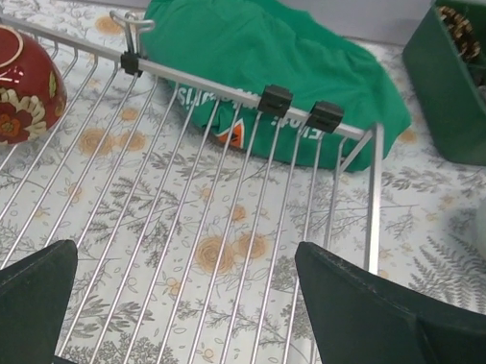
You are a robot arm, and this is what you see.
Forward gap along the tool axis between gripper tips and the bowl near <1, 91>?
approx. 19.0 cm
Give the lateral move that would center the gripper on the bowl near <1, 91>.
left: 15.7 cm
